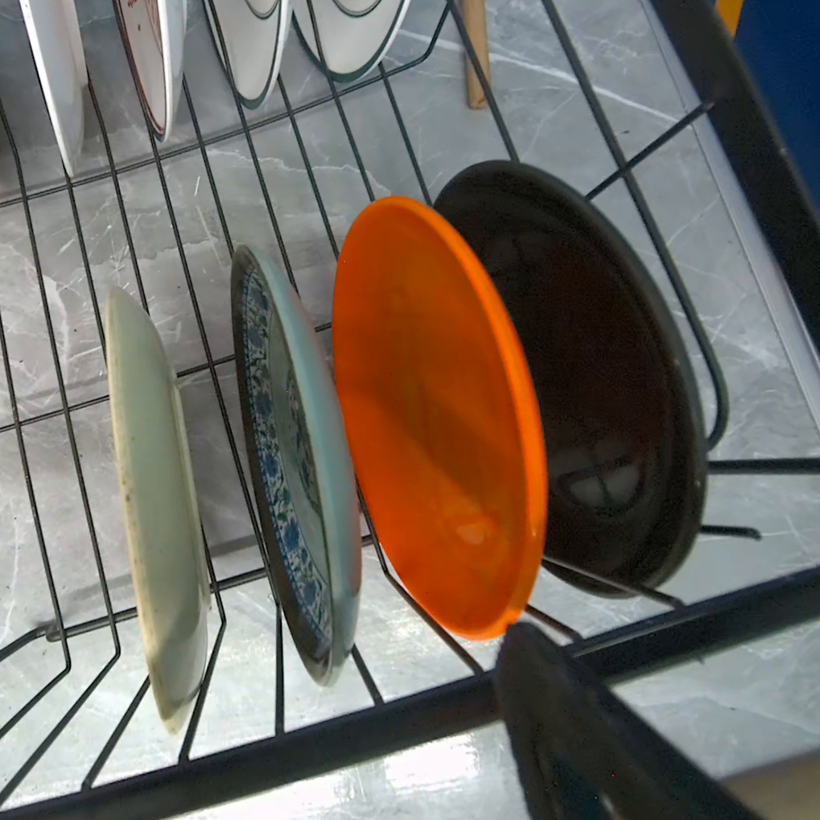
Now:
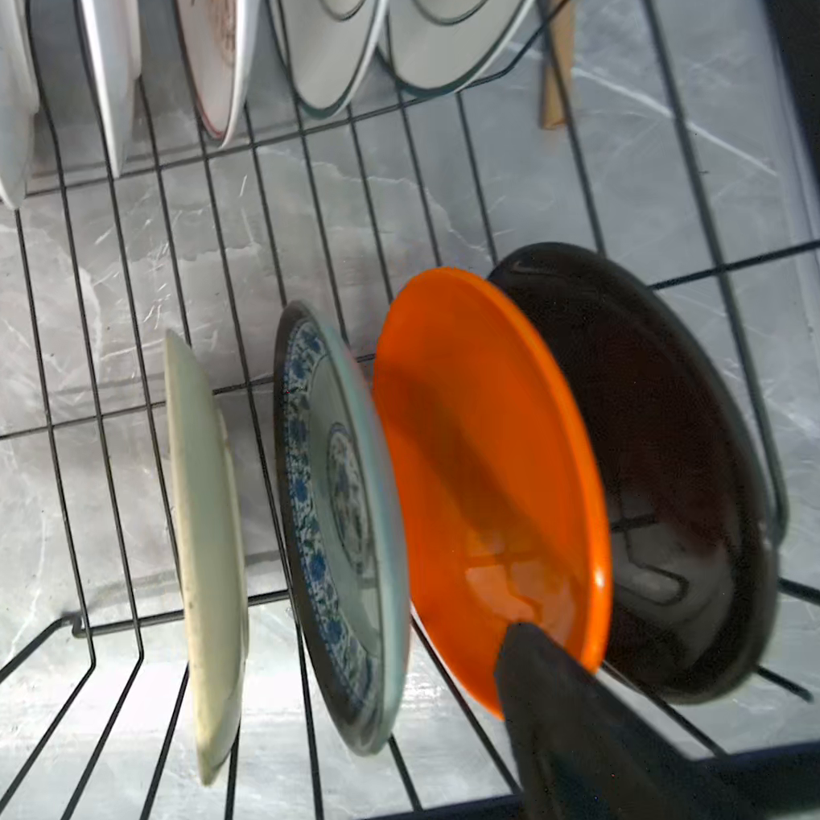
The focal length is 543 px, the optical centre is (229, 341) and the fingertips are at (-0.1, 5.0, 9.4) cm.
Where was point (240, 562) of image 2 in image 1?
[194, 515]
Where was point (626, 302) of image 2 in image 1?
[547, 204]
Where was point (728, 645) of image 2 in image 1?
[671, 520]
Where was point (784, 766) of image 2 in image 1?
[744, 605]
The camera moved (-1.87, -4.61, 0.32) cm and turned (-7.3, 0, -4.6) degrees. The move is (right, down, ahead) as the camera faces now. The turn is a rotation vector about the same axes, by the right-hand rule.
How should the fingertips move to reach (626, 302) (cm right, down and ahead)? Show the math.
In image 1: (547, 204)
Lens distortion: small
Without the rotation = (547, 204) rotated by (7.3, 0, 4.6) degrees = (572, 155)
Shift in y = 155 - 302 = -147 px
Pixels from centre = 155 - 341 = -186 px
Depth = (focal length * move down - pixels from centre * move ahead) / shift = (543 * (-4.61) - (-186) * 0.32) / (-147) = (-2503.23 - (-59.52)) / (-147) = -2443.71 / (-147) = 16.6 cm
Right of the camera = (x - centre x) * depth / focal length = (626 - 229) * 16.6 / 543 = 12.1 cm
Down from the camera = (y - centre y) * depth / focal length = (302 - 341) * 16.6 / 543 = -1.2 cm
Offset = (right, down, depth) - fingertips = (12.1, -1.2, 16.6) - (-0.1, 5.0, 9.4) = (12.2, -6.2, 7.2) cm
Between the fingers? no
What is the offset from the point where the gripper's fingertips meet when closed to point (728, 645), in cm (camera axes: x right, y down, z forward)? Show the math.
In image 1: (671, 520)
Lens distortion: small
Without the rotation = (671, 520) rotated by (7.3, 0, 4.6) degrees = (642, 479)
Shift in y = 479 - 645 = -166 px
Pixels from centre = 479 - 341 = 138 px
Depth = (focal length * move down - pixels from centre * move ahead) / shift = (543 * (-4.61) - 138 * 0.32) / (-166) = (-2503.23 - 44.16) / (-166) = -2547.39 / (-166) = 15.3 cm
Right of the camera ~ 14.1 cm
Down from the camera ~ 8.1 cm
Offset = (right, down, depth) - fingertips = (14.1, 8.1, 15.3) - (-0.1, 5.0, 9.4) = (14.2, 3.1, 5.9) cm
Between the fingers? no
